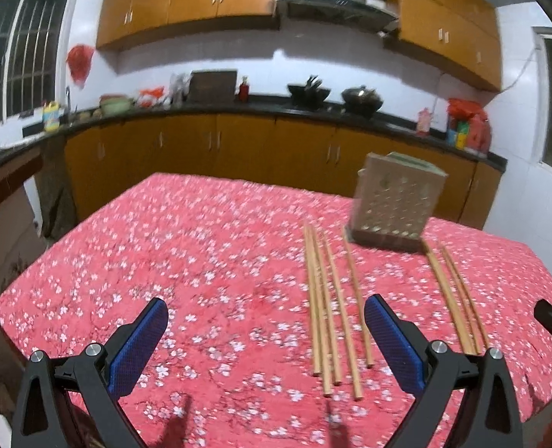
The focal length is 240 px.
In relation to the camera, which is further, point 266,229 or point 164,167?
point 164,167

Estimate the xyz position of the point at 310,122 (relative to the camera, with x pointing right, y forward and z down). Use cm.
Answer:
(21.4, 133.9, -61.6)

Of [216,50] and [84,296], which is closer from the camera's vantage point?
[84,296]

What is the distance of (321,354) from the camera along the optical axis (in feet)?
0.624

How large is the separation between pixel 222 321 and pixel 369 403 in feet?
0.523

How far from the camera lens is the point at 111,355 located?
6.0cm

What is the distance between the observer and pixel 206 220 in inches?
14.83

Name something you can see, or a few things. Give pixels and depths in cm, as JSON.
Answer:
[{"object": "perforated beige utensil holder", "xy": [396, 198], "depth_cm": 31.8}, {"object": "red floral tablecloth", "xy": [191, 250], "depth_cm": 30.4}, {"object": "kitchen counter", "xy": [229, 110], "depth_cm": 133.7}]

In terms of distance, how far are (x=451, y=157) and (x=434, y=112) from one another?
0.670 metres

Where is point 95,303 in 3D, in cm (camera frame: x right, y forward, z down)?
(-20.0, 19.5, 8.7)

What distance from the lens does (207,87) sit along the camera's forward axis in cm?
170.0

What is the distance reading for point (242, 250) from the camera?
318 mm

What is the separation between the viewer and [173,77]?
1.611 m

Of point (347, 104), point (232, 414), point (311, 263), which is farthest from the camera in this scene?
point (347, 104)

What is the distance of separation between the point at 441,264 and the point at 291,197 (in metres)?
0.319

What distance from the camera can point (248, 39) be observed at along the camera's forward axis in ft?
5.012

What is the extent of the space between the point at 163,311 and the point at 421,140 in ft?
5.569

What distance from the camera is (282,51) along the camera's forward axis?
5.146 ft
